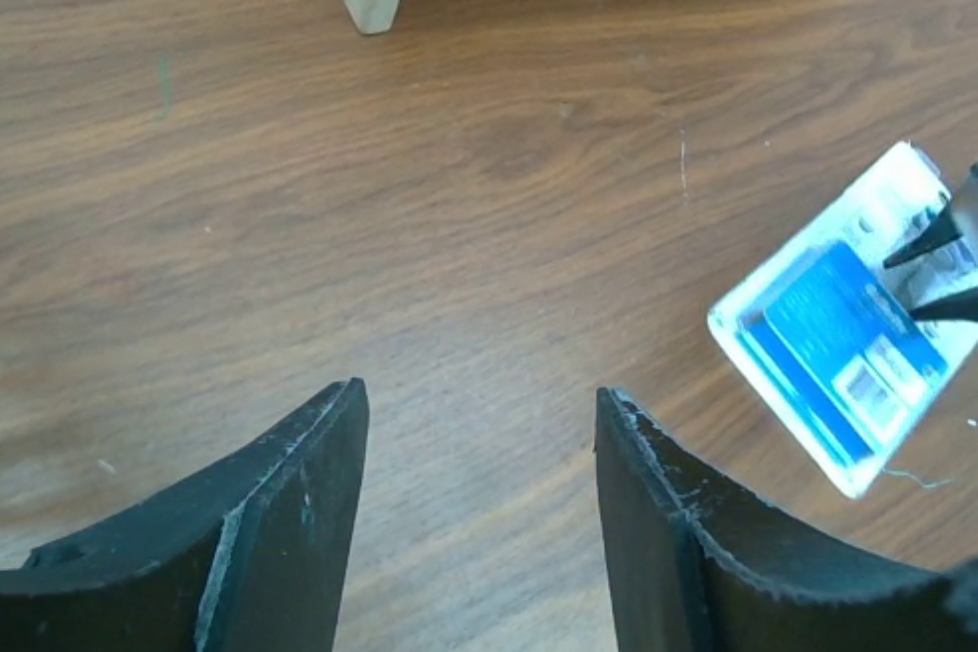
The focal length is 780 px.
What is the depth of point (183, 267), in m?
0.285
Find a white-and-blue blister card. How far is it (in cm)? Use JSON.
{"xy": [815, 328], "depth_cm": 35.3}
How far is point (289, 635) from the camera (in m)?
0.096
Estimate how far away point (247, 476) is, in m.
0.096
